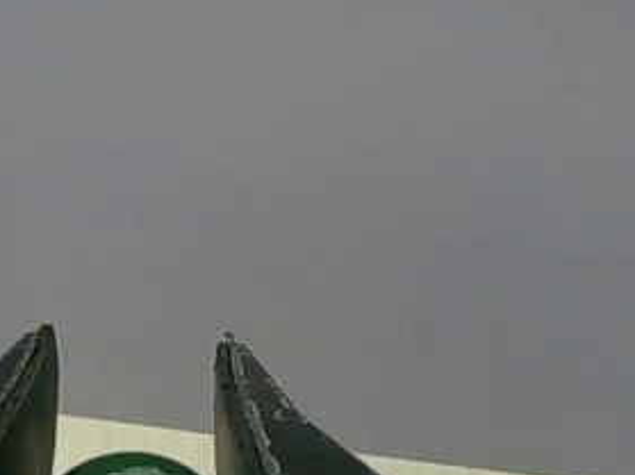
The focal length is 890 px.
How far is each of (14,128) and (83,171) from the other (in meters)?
0.035

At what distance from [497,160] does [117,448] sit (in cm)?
19.3

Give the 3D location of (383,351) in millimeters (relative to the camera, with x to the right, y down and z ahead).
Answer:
(32, 57, 454)

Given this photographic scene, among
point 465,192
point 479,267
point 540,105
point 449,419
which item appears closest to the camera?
point 540,105

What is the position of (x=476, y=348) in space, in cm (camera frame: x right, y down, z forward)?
(7.6, 5.5, 45.3)

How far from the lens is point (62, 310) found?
440 mm

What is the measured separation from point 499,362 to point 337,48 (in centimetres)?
19.1

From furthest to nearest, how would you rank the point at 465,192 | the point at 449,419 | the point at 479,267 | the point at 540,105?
the point at 449,419
the point at 479,267
the point at 465,192
the point at 540,105

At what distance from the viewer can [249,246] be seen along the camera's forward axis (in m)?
0.412

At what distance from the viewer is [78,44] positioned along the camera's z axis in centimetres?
34.8

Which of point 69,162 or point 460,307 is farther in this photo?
point 460,307

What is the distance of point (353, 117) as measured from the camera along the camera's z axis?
0.370m

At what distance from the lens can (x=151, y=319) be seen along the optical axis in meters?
0.442

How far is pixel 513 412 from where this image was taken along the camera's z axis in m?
0.482

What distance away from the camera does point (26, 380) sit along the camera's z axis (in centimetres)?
11.5

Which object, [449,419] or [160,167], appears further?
[449,419]

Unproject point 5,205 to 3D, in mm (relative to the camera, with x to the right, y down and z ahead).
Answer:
(-144, -15, 398)

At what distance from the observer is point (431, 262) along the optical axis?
0.418m

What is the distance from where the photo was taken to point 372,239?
1.343 feet

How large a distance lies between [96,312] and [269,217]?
0.356ft

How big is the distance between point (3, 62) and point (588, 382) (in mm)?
320

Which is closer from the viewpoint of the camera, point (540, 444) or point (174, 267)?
point (174, 267)

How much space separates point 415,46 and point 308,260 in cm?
11.5
